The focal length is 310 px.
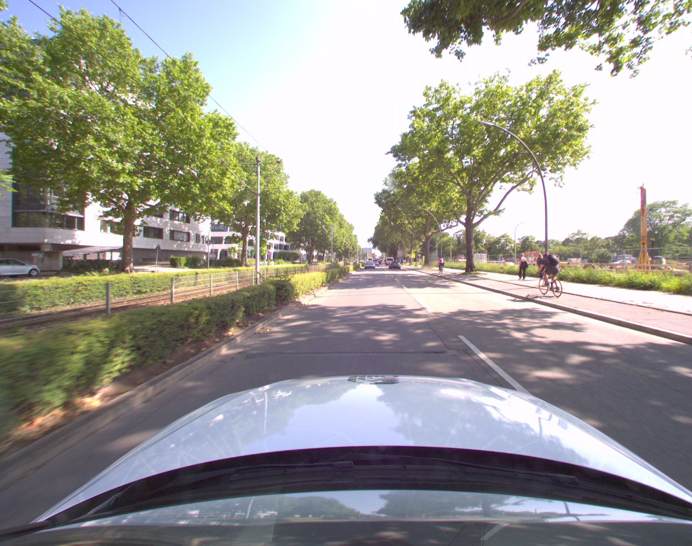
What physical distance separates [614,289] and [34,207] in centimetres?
4960

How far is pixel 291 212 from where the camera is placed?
172 feet

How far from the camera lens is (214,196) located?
101ft

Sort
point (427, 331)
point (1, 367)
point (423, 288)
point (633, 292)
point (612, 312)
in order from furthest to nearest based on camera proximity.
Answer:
point (423, 288) > point (633, 292) > point (612, 312) > point (427, 331) > point (1, 367)

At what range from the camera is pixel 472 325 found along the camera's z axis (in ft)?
23.3

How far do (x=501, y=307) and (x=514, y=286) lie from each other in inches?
289

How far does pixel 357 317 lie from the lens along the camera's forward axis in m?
8.43

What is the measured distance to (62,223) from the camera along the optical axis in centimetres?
3623

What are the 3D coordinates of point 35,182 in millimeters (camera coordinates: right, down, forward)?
(-24669, -7212, 26537)

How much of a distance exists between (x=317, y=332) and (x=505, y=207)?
2402cm

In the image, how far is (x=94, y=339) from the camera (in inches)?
137

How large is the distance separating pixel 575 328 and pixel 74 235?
47.2 meters

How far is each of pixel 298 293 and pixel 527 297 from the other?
8820 mm

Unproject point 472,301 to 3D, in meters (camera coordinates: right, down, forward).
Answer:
(4.77, 1.05, 11.34)

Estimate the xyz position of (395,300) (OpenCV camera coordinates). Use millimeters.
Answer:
(1900, 1018, 11560)

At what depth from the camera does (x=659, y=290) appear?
11.8m

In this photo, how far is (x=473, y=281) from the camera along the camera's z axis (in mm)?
20086

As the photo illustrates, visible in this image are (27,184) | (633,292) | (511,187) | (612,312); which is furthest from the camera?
(511,187)

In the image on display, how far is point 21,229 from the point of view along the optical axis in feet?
113

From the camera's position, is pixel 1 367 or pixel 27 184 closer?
pixel 1 367

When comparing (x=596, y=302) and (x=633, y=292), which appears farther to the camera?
(x=633, y=292)

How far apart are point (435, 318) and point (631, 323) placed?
4.45 m

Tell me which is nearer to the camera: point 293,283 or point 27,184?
point 293,283
